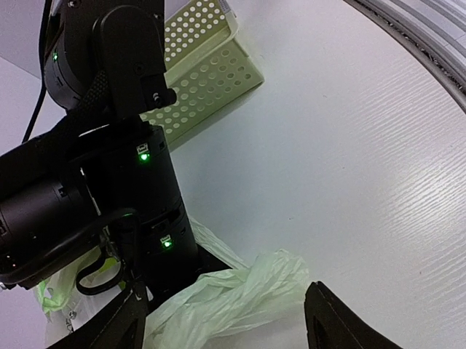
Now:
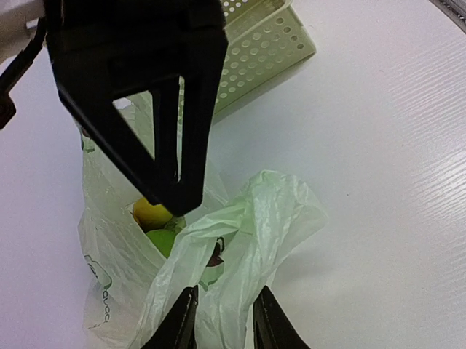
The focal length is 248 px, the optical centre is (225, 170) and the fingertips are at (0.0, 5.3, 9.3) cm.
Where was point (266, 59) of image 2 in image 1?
[215, 89]
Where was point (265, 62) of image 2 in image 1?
[214, 93]
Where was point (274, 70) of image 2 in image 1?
[223, 100]
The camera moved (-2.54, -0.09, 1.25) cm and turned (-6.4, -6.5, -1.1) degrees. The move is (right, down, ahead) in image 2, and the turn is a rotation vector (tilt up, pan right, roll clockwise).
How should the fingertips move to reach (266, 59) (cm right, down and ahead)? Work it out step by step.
Same point in image 1: (215, 89)
Lens distortion: too large to triangulate
Depth ≈ 26.6 cm
Right of the camera ≈ 4.8 cm
Down from the camera ≈ -12.9 cm
From the fingertips = (right, down, depth) - fingertips = (4.8, -12.9, 26.6) - (0.0, 5.3, 9.3) = (4.8, -18.2, 17.3) cm
Between the fingers? no
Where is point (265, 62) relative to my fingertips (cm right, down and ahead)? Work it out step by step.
Same point in image 1: (214, 93)
Lens distortion: too large to triangulate
Depth ≈ 27.0 cm
Right of the camera ≈ 4.6 cm
Down from the camera ≈ -12.6 cm
From the fingertips = (right, down, depth) - fingertips = (4.6, -12.6, 27.0) - (0.0, 5.3, 9.3) = (4.6, -17.9, 17.7) cm
Between the fingers? no
